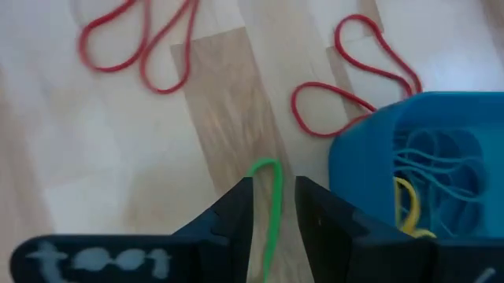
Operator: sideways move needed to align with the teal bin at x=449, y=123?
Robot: 10.4 centimetres to the right
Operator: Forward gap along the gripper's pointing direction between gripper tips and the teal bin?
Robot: approximately 4.7 centimetres
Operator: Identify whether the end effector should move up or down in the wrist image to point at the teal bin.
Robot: up
